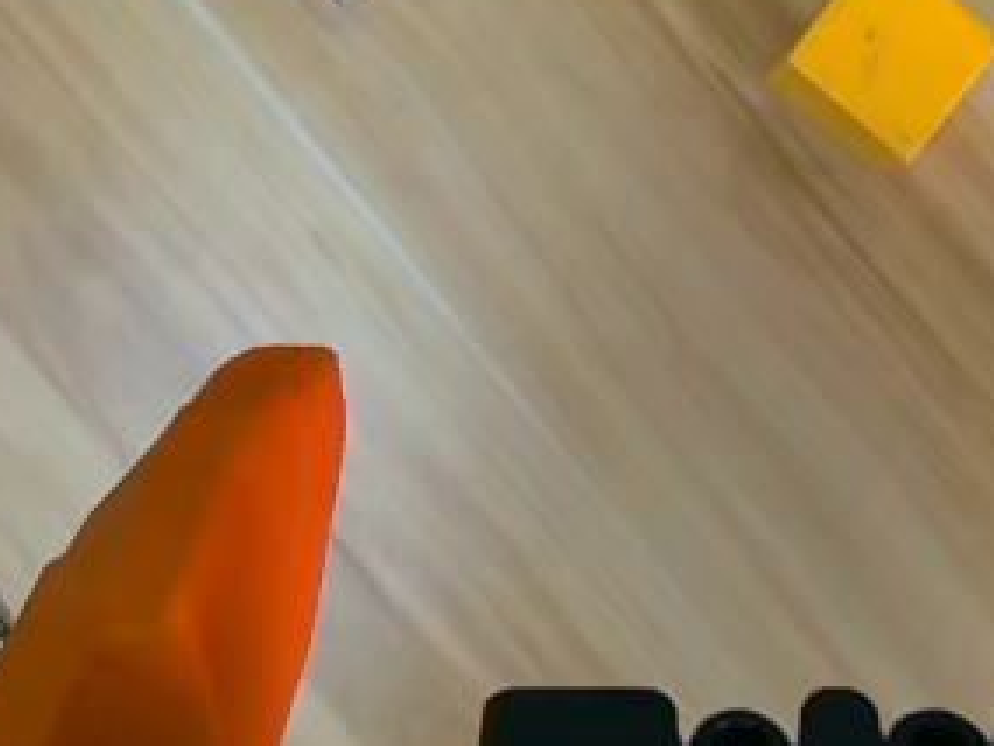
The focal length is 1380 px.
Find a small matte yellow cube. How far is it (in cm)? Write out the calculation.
Pixel: (897, 50)
Endpoints: (827, 11), (950, 110)
Apparent span = √((950 - 827)² + (110 - 11)²) = 158 px
True span ≈ 3.9 cm
Depth = focal length × true span / apparent span = 1380 × 3.9 / 158 = 34.1 cm
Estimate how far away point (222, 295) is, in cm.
35.8
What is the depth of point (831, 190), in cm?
37.9
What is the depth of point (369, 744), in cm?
36.7
